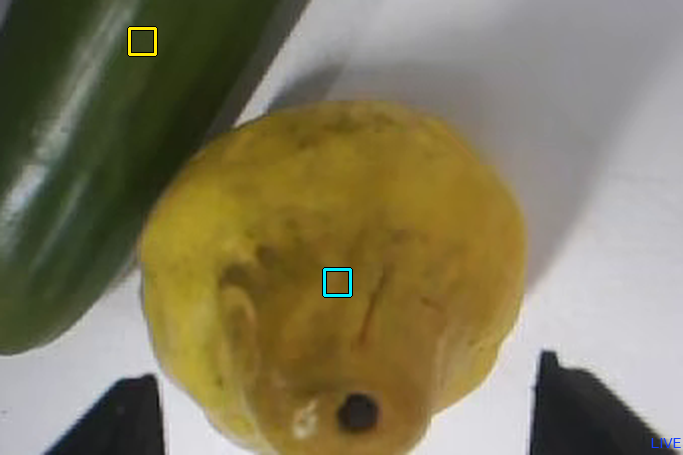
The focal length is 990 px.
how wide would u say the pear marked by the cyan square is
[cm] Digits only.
6.6

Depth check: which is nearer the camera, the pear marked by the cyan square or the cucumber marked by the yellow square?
pear

